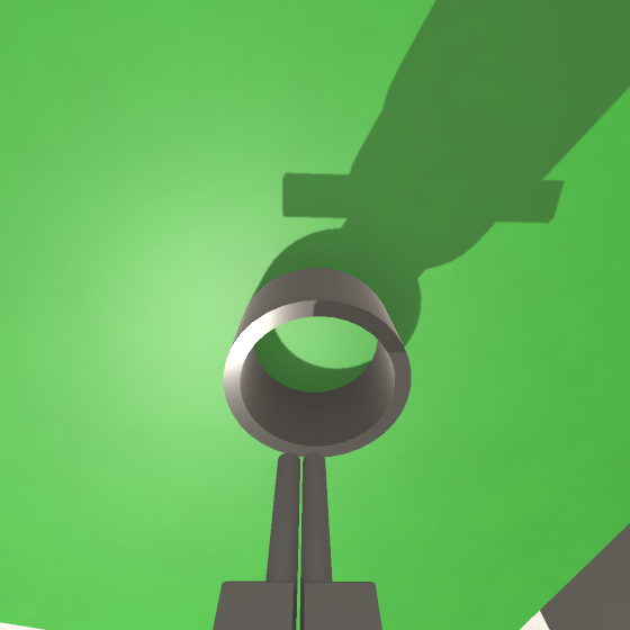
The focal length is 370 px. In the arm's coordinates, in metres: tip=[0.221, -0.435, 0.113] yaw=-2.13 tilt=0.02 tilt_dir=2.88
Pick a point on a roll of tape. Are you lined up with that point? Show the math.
Roll of tape: at (320, 412)
Going straight down, the gripper lands at: (302, 355)
Offset right in the image ≈ 0.011 m
Offset up in the image ≈ -0.027 m
Image right, in the arm's axes = (cos(yaw), sin(yaw)) = (cos(-2.13), sin(-2.13)) = (-0.531, -0.848)
Image up, in the arm's axes = (-sin(yaw), cos(yaw)) = (0.848, -0.531)
Move = offset right · image right + offset up · image up = 0.011 · (-0.531, -0.848) + (-0.027) · (0.848, -0.531) = (-0.029, 0.005) m
New position = tip + move = (0.221, -0.435) + (-0.029, 0.005) = (0.192, -0.430) m
Length of the move = √((-0.029)² + 0.005²) = 0.029 m
Lined up (within 0.02 m)? 0.029 ≥ 0.02, so no
